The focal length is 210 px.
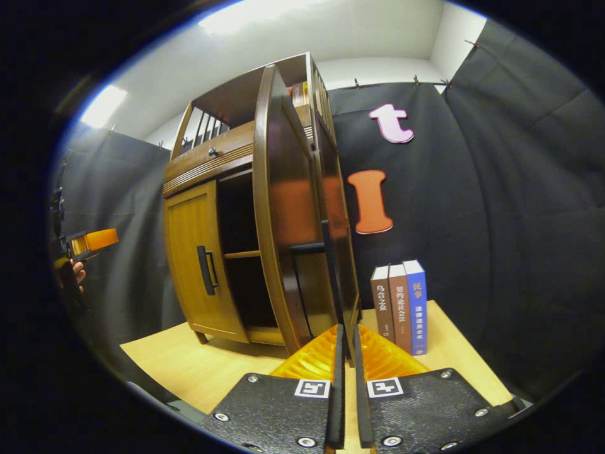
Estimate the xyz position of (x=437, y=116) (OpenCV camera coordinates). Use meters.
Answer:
(0.660, -0.679, 0.723)

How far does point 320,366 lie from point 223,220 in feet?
1.746

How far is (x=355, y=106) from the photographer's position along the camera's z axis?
0.882 metres

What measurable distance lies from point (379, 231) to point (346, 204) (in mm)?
198

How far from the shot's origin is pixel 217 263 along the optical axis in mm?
512

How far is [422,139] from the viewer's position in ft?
2.491

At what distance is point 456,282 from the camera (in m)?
0.684

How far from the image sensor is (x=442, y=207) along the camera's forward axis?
72.7 cm

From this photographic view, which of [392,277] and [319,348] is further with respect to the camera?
[392,277]

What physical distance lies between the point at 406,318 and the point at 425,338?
0.317 feet

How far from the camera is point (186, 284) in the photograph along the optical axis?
56.5cm

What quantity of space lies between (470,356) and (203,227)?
80.5cm

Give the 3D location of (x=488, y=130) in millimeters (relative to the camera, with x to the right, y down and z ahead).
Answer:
(831, -547, 526)

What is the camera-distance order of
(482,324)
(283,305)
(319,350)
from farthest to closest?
(482,324) → (283,305) → (319,350)

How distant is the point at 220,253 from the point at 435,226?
0.837 m

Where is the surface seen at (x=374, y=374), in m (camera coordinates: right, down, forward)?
(0.028, 0.078, 0.065)

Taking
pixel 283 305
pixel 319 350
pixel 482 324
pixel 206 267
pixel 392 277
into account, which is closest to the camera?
pixel 319 350

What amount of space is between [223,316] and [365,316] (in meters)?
0.549

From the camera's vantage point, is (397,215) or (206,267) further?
(397,215)

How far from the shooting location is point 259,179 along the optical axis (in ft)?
0.441

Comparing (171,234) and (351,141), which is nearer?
(171,234)

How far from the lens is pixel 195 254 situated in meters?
0.543

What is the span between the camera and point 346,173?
2.878ft
